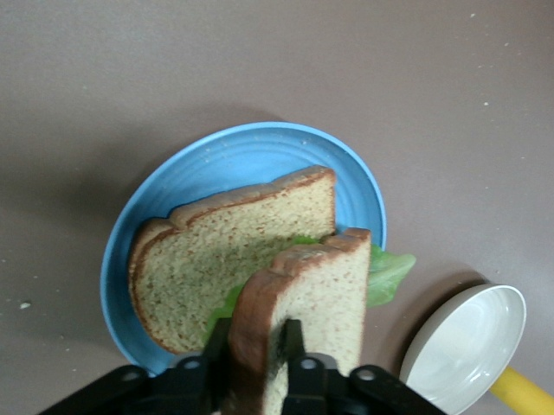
Left or right: which way must the jaws travel to line up with the top slice at (312,321)?
right
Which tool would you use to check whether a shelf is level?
A spirit level
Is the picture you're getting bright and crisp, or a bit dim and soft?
A bit dim and soft
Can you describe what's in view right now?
My black gripper is at a slice of bread, with another slice and some green leaf on a blue plate, and a white, round item with a yellow handle sits nearby on a greyish-brown surface.
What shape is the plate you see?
Round
